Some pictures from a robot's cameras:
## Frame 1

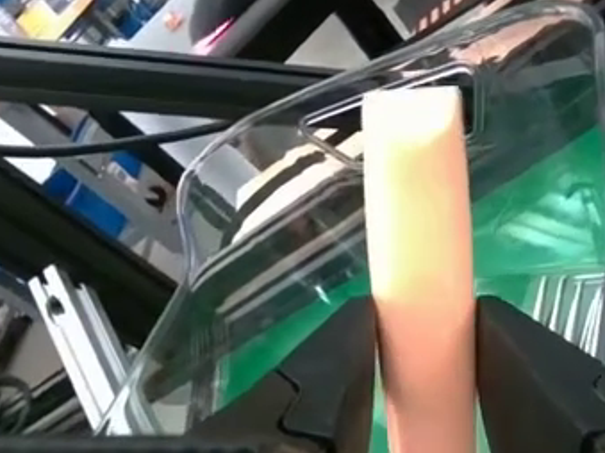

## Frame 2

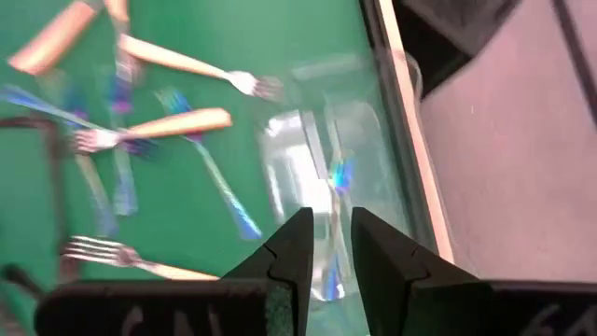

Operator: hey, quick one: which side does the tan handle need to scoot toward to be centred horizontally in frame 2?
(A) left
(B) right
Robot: B
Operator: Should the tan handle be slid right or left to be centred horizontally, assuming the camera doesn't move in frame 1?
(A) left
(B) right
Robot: A
